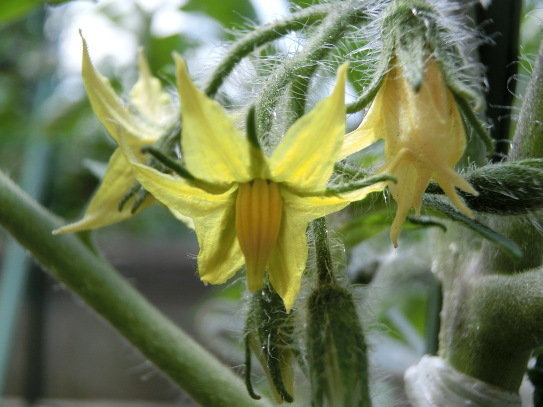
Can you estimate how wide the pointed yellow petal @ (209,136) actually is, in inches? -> 0.2 in.
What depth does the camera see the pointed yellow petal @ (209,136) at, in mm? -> 63 mm.
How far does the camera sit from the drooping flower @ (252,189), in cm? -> 6.9 cm.
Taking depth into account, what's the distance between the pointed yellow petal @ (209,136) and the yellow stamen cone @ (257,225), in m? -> 0.010 m.
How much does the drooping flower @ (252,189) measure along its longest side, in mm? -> 24 mm.
